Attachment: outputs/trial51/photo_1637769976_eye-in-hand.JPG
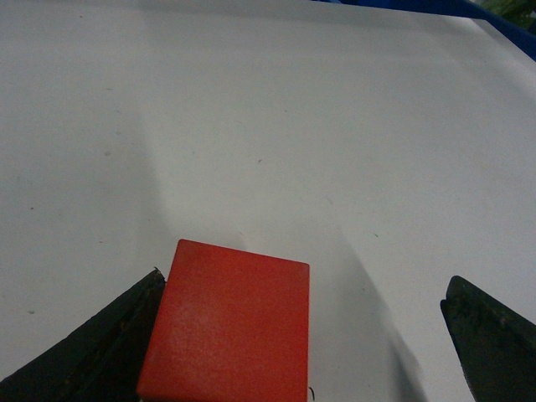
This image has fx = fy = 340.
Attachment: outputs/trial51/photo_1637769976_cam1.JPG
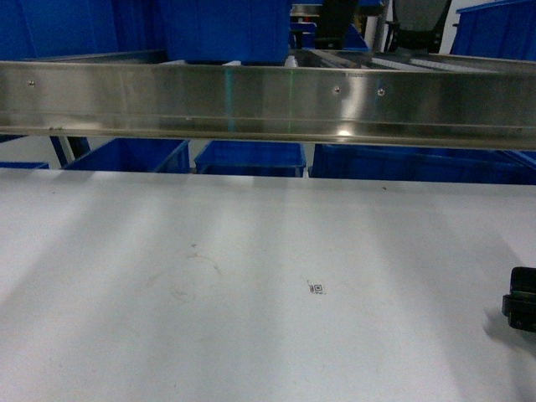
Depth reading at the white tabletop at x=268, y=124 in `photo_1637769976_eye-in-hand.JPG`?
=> 169 millimetres
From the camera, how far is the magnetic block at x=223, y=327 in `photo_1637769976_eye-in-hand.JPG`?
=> 74 millimetres
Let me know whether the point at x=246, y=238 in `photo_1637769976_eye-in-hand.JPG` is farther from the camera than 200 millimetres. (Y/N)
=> N
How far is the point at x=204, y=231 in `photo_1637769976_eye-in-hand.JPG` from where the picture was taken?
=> 123 millimetres
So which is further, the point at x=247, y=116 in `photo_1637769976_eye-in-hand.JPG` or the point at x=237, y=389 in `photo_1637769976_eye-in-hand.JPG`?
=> the point at x=247, y=116 in `photo_1637769976_eye-in-hand.JPG`
